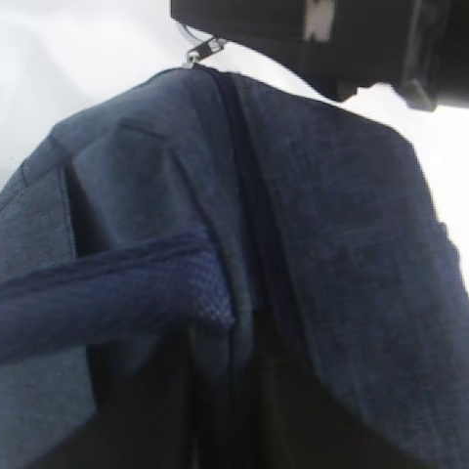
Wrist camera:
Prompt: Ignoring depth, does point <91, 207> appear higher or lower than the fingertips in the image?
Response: higher

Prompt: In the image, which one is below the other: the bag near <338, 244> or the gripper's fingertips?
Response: the gripper's fingertips

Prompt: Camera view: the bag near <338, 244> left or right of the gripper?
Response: right

